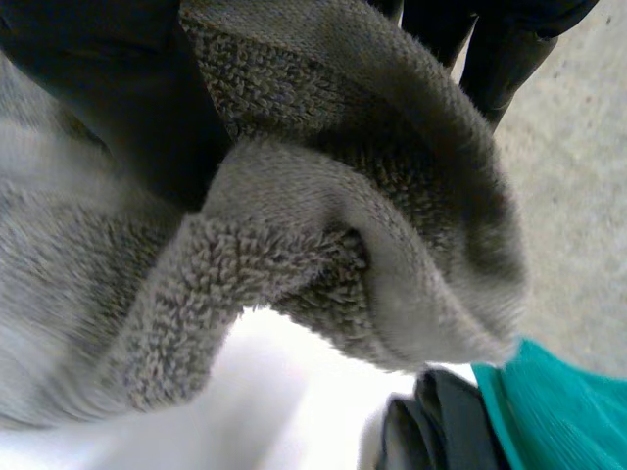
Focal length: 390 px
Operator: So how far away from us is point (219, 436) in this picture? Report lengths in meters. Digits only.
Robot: 0.270
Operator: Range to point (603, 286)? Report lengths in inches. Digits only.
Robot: 21.4
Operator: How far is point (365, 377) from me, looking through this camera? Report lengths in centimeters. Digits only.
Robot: 40.8
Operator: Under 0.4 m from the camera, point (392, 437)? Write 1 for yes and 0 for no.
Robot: 1
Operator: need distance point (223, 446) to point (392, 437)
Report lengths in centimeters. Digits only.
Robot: 11.9
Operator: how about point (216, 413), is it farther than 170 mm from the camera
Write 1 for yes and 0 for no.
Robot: 1
